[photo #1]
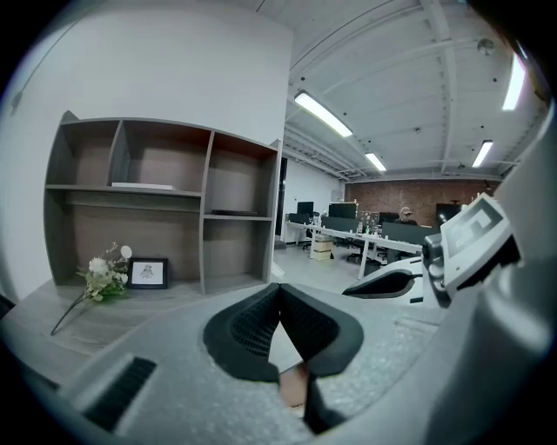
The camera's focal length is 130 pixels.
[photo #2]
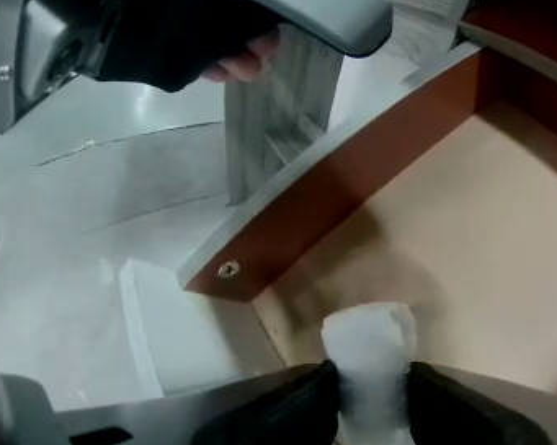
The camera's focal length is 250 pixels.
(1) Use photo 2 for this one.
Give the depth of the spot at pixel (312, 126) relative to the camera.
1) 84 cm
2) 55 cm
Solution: 1
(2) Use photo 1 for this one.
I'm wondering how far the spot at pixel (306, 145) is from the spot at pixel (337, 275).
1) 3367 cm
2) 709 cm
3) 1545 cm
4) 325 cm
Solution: 4
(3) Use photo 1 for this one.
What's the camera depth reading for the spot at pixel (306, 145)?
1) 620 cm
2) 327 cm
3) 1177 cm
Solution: 2
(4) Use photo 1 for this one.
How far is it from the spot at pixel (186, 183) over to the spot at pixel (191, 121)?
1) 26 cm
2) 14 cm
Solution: 1
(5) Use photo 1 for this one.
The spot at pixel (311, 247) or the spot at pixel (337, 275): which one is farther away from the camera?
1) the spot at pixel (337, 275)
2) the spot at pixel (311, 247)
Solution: 2
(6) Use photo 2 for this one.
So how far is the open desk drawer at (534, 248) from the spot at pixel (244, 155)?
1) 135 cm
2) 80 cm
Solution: 2
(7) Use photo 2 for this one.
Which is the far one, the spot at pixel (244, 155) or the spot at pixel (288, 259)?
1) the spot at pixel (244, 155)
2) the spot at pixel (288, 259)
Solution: 1
